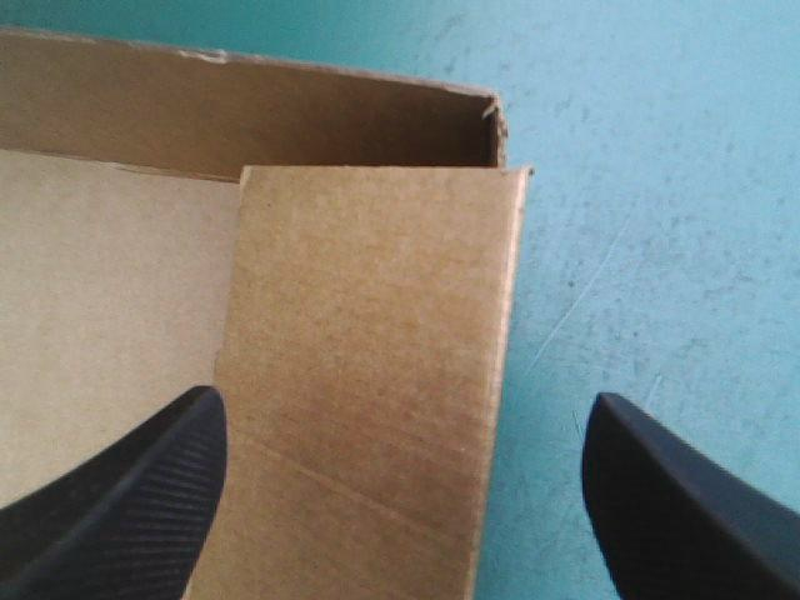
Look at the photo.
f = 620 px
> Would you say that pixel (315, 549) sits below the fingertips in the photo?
yes
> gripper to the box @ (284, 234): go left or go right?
left
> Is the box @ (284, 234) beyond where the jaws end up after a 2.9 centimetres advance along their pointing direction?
yes
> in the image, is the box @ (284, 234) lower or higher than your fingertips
higher
